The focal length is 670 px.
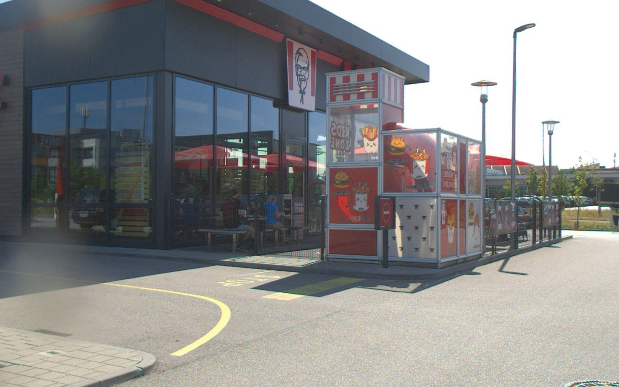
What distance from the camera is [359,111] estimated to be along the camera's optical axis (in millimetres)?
14793

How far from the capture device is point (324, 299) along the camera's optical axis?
9.45 m

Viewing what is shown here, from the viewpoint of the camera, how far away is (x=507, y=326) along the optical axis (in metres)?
7.84

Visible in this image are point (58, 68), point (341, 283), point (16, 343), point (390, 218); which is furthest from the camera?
point (58, 68)

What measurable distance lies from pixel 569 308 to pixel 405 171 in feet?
18.5

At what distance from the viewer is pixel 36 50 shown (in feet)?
58.9

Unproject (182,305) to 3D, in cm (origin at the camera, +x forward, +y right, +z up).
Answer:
(868, -167, -140)

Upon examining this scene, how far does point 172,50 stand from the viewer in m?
15.8

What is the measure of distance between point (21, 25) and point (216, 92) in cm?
580

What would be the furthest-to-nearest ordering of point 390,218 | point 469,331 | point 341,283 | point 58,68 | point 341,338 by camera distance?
1. point 58,68
2. point 390,218
3. point 341,283
4. point 469,331
5. point 341,338

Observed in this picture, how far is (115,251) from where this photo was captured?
50.1ft

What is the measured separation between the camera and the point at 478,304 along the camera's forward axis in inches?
366

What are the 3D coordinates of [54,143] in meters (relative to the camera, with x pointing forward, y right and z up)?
(24.36, -9.42, 1.76)

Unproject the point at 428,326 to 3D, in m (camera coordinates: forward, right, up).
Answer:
(7.80, 1.39, -1.48)

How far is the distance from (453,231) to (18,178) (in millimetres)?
12026

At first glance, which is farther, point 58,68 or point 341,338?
point 58,68

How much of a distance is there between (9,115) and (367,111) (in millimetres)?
10424

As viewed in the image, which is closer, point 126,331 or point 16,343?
point 16,343

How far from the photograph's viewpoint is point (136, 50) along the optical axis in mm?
16184

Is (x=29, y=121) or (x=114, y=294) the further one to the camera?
(x=29, y=121)

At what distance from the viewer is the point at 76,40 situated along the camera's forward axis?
17.1 meters

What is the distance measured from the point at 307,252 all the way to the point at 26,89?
914cm

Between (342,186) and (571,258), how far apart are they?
266 inches
